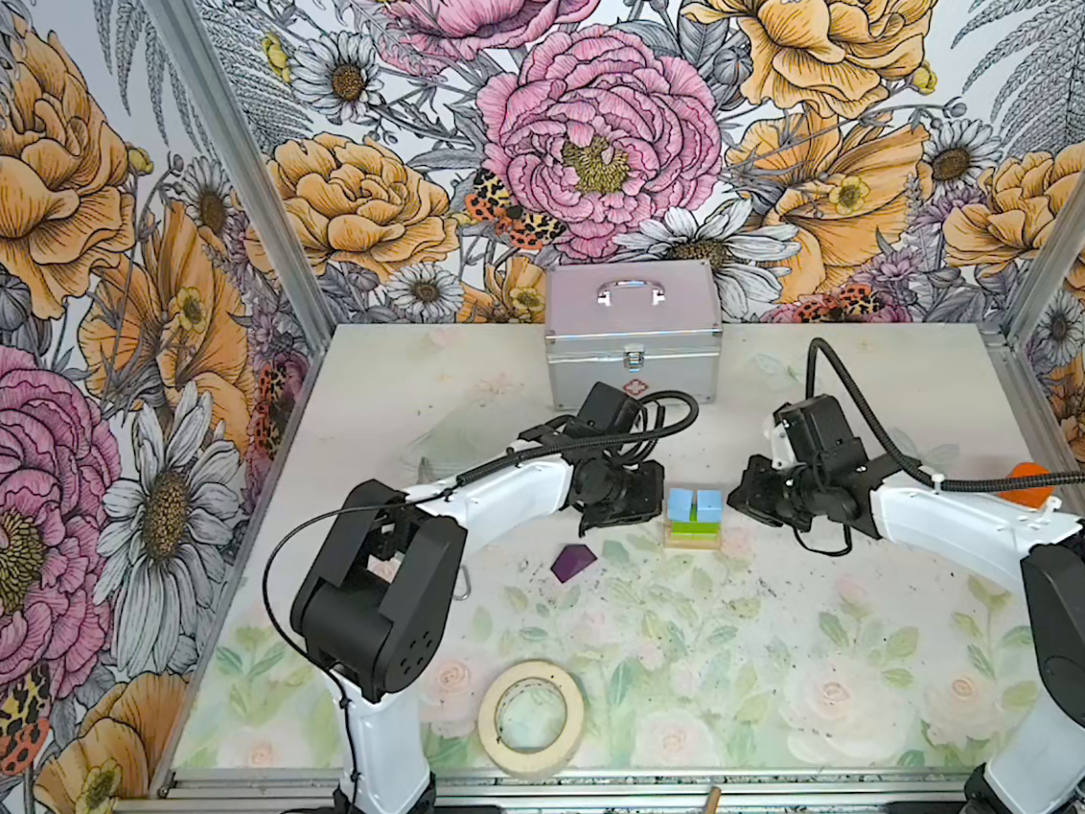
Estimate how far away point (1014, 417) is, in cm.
112.5
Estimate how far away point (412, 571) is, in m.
0.502
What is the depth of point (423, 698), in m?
0.846
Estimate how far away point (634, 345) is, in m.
1.019
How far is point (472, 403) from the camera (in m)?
1.126
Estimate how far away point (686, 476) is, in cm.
105.5
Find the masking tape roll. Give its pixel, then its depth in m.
(517, 761), 0.783 m
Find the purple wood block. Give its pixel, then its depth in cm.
(575, 557), 95.1 cm
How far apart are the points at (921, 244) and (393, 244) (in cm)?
83.0
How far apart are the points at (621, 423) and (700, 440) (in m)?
0.322
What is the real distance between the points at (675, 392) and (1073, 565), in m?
0.456
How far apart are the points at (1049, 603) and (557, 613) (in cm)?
58.6
